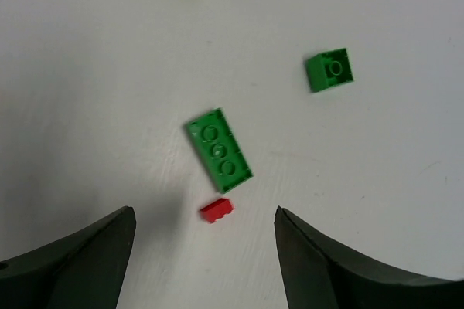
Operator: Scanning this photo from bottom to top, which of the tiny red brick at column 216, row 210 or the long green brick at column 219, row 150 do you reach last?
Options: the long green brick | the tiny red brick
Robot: the long green brick
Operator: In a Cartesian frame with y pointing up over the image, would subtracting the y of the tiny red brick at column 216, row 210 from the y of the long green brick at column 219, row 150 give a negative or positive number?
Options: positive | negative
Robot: positive
